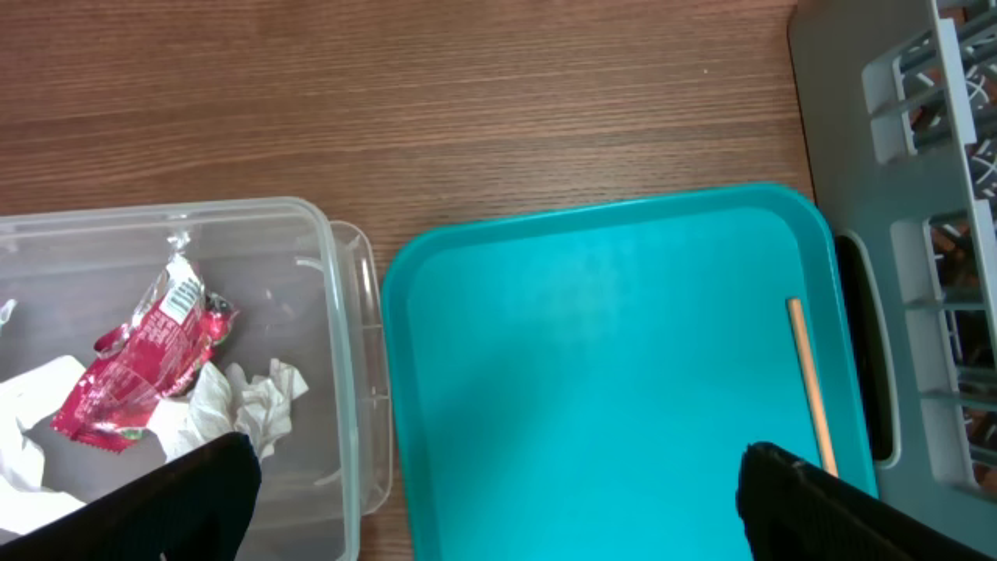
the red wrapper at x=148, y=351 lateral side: Left.
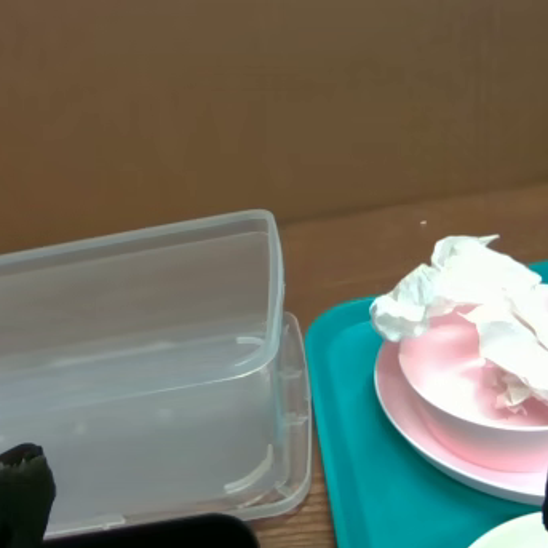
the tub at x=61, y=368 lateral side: Left.
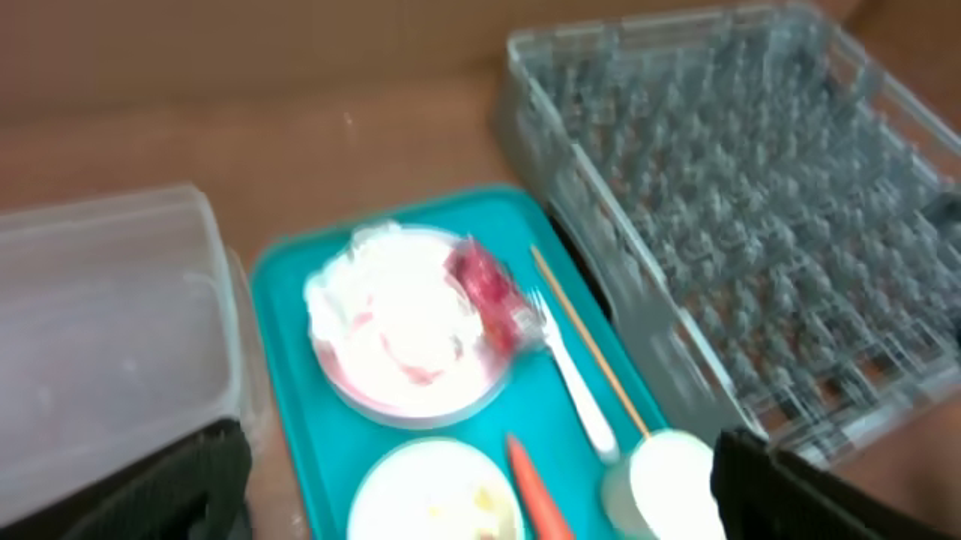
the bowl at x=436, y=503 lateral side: Left.
